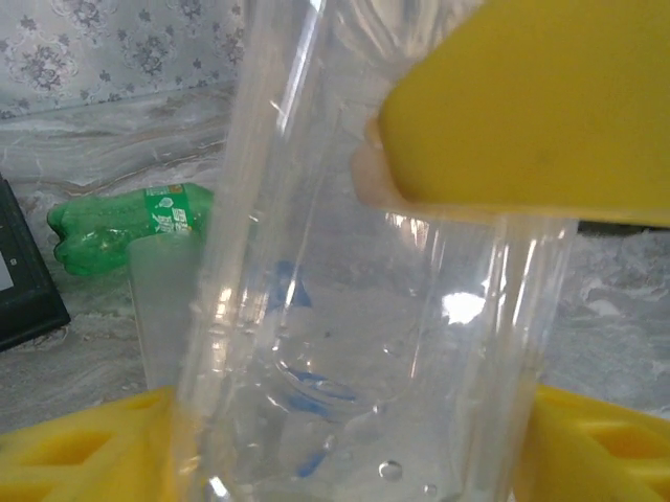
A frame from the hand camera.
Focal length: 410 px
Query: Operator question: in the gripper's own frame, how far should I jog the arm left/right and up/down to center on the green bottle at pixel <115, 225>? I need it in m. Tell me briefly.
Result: It's 0.172 m to the left and 0.042 m down.
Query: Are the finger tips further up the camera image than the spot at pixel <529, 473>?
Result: Yes.
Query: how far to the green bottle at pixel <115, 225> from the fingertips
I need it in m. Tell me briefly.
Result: Estimated at 0.277 m.
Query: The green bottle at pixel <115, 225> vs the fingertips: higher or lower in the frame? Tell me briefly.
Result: The green bottle at pixel <115, 225> is higher in the frame.
